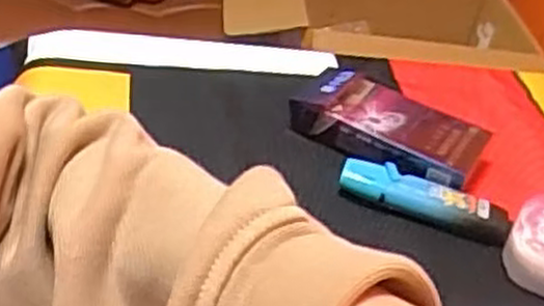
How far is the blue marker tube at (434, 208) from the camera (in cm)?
41.6
